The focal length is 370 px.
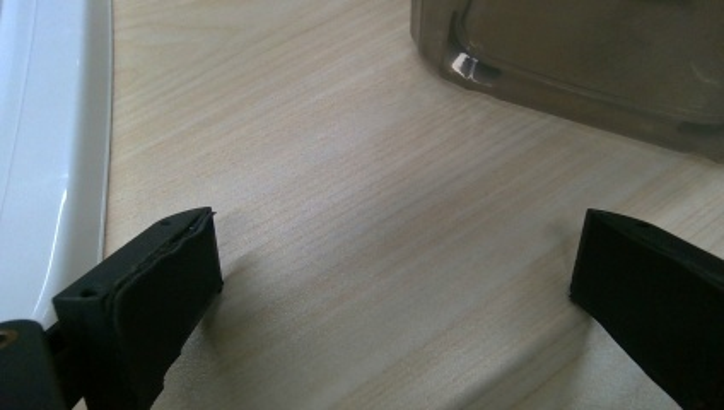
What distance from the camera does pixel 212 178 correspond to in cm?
11.7

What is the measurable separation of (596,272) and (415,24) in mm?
110

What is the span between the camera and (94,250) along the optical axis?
10.7cm

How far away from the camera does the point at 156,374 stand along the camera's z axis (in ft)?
0.217

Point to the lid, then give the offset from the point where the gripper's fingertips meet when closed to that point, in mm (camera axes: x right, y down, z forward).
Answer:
(43, 128), offset (-116, -33, 9)

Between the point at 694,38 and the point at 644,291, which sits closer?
the point at 644,291

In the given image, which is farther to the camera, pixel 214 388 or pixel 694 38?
pixel 694 38

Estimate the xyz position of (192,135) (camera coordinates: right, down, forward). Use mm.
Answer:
(-57, -23, 123)

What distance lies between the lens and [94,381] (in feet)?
0.195

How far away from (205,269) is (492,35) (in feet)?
0.431

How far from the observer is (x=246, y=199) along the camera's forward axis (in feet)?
0.376

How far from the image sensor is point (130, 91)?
13.1cm

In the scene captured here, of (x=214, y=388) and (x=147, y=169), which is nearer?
(x=214, y=388)

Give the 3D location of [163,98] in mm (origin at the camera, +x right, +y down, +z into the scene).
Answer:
(-70, -38, 130)

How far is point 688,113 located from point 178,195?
0.565 feet

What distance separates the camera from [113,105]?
0.129 meters

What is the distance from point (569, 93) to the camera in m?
0.130

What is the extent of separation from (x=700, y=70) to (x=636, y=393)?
0.118m
